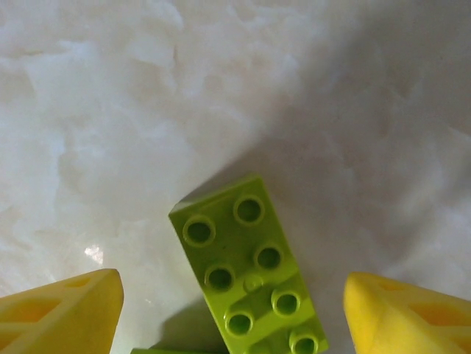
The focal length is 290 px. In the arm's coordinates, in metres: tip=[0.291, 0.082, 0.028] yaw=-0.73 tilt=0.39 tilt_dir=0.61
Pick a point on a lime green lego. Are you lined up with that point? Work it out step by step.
Lime green lego: at (229, 231)
Spot straight below the gripper: (233, 285)
Offset right in the image ≈ -0.002 m
Offset up in the image ≈ 0.019 m
Image right, in the arm's axes = (cos(yaw), sin(yaw)) = (cos(-0.73), sin(-0.73)) = (0.745, -0.667)
Image up, in the arm's axes = (-sin(yaw), cos(yaw)) = (0.667, 0.745)
Move = offset right × image right + offset up × image up = -0.002 × (0.745, -0.667) + 0.019 × (0.667, 0.745) = (0.011, 0.015) m
Target = tip + move = (0.291, 0.082) + (0.011, 0.015) = (0.302, 0.097) m
Length of the move = √(0.011² + 0.015²) = 0.019 m
Lined up (within 0.02 m)? 0.019 < 0.02, so yes
